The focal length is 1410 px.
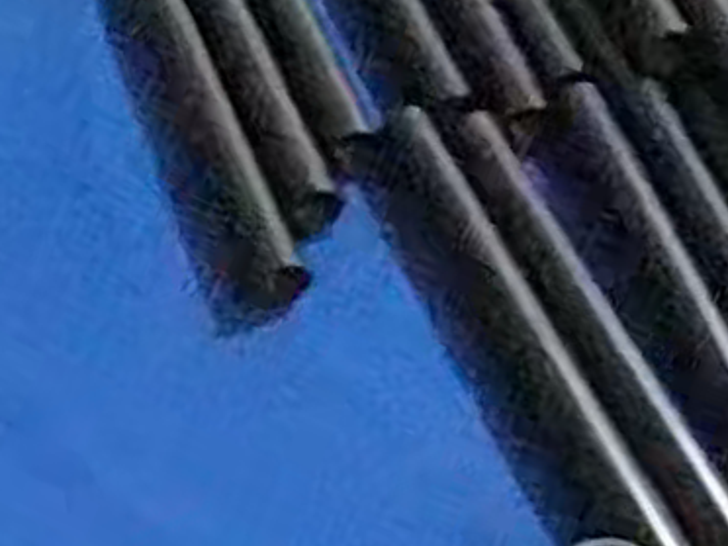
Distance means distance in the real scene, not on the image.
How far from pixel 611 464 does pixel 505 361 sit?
0.06 m

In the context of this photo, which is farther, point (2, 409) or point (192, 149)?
point (192, 149)

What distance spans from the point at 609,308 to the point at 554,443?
0.205 feet

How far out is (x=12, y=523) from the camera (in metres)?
0.49

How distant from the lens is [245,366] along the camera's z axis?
530 mm

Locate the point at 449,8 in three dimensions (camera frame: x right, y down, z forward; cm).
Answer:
(3.8, -11.8, 63.0)

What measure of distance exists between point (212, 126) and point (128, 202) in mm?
51

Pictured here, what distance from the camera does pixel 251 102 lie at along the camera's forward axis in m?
0.60

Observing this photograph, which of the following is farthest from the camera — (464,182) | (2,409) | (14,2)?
(14,2)

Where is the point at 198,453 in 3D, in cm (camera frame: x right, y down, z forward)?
(-6.0, 6.5, 51.2)

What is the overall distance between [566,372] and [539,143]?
113 mm

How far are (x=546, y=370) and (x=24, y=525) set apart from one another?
194mm

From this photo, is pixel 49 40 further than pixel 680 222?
Yes

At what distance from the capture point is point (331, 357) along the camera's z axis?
1.737 ft

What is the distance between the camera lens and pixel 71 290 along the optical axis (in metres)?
0.54

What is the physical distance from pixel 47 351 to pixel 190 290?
0.193 ft

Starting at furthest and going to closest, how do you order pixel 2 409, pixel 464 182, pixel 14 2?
pixel 14 2, pixel 464 182, pixel 2 409

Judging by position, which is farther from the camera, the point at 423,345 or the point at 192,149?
the point at 192,149

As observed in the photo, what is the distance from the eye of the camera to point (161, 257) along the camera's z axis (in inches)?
21.77

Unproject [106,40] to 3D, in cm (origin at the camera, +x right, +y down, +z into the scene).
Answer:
(-11.4, -10.3, 62.4)

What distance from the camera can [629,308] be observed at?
0.54m

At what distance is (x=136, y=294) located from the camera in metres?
0.54

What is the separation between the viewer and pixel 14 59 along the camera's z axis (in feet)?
2.01
